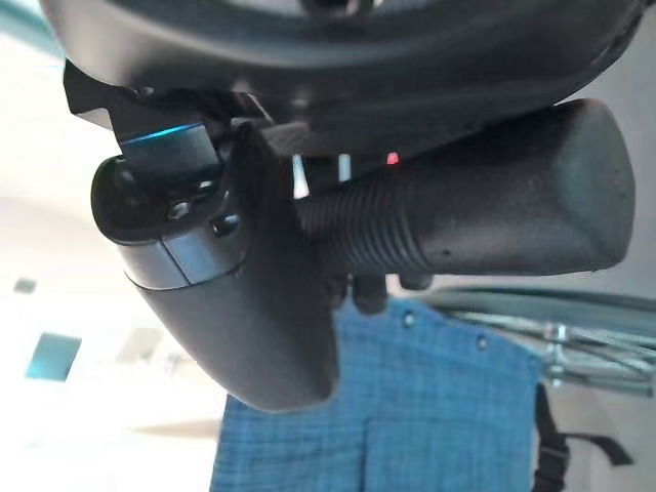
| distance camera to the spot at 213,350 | 0.072 m. |
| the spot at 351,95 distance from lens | 0.050 m. |
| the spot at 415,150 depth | 0.068 m. |
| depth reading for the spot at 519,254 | 0.061 m. |
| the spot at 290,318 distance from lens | 0.069 m. |
